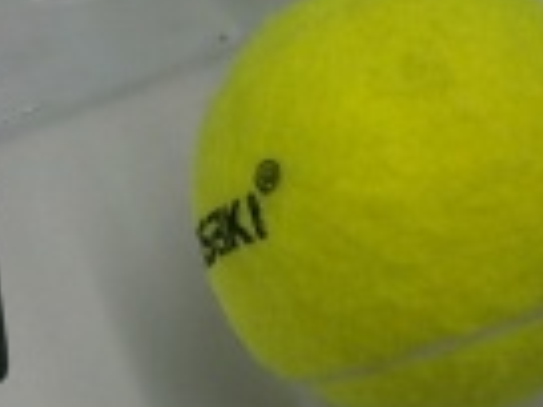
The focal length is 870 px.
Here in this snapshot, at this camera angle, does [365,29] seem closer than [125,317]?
Yes

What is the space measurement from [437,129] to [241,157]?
0.082 ft

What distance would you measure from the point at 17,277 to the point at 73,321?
0.045 ft

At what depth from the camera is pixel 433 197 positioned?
0.096m

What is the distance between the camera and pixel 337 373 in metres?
0.109

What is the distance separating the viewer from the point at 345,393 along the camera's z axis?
114 millimetres

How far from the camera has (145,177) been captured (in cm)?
16.7

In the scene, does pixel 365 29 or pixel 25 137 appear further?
pixel 25 137

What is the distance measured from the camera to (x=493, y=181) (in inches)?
3.76

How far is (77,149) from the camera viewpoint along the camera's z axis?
170 mm

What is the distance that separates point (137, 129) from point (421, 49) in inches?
3.25

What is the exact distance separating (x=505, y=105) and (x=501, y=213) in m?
0.012

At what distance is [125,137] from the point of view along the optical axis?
0.558 feet

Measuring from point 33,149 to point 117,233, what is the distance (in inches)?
0.97

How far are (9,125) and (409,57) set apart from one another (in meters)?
0.098

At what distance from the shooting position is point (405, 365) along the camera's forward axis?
104 millimetres

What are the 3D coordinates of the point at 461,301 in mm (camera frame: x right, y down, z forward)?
(22, 11, 98)

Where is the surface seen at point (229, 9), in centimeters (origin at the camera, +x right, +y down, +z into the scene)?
(-0.8, -4.1, 18.2)

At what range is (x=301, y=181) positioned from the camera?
0.101m

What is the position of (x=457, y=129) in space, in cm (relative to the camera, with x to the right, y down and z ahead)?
(2.1, -0.8, 9.6)

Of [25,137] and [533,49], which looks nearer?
[533,49]
